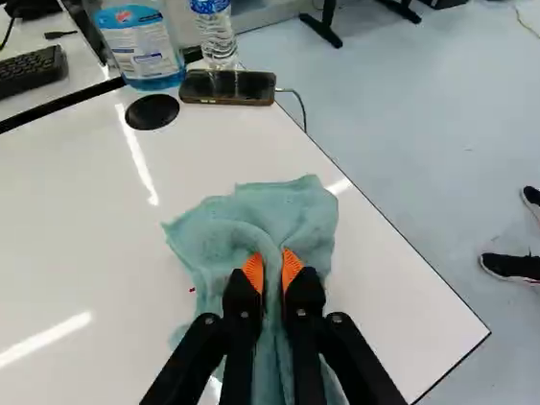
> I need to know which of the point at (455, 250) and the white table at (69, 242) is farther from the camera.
The point at (455, 250) lies farther out.
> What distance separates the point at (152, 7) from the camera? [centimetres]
Roughly 33.9 centimetres from the viewpoint.
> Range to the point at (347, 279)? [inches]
Roughly 9.7 inches from the viewpoint.
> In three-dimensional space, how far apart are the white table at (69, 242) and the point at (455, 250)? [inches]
55.3 inches
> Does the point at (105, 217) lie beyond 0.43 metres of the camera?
no
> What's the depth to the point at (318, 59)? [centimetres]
Looks like 192.1 centimetres.
